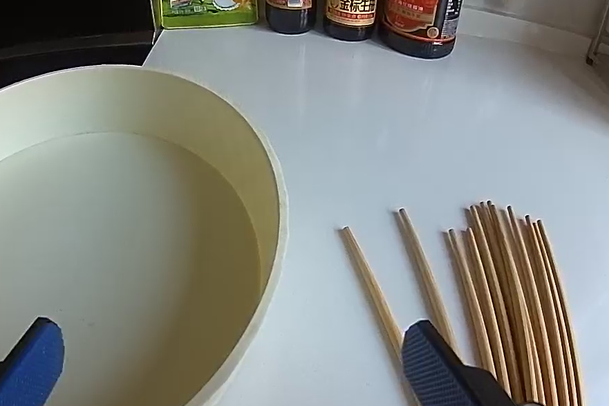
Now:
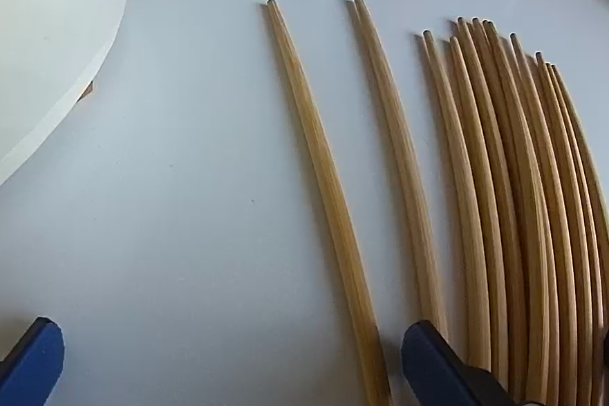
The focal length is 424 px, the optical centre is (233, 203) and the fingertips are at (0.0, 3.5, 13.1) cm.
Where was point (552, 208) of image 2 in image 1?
[541, 352]
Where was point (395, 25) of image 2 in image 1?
[428, 227]
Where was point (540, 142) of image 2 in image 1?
[531, 300]
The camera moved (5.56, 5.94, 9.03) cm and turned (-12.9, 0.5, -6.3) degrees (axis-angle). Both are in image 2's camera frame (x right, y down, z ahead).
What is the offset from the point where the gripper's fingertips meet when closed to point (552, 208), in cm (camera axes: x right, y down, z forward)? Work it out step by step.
Same point in image 1: (541, 352)
Lens distortion: too large to triangulate
Estimated depth ≈ 13.8 cm
Right of the camera ≈ 13.1 cm
Down from the camera ≈ 0.2 cm
Offset = (right, down, depth) − fingertips = (13.1, 0.2, 13.8) − (0.0, 3.5, 13.1) = (13.1, -3.3, 0.7) cm
Would the fingertips close on that exact spot? no
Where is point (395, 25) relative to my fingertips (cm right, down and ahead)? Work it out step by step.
Same point in image 1: (428, 227)
Lens distortion: too large to triangulate
Estimated depth ≈ 18.9 cm
Right of the camera ≈ 8.2 cm
Down from the camera ≈ -9.0 cm
Offset = (right, down, depth) − fingertips = (8.2, -9.0, 18.9) − (0.0, 3.5, 13.1) = (8.2, -12.5, 5.8) cm
Would the fingertips close on that exact spot? no
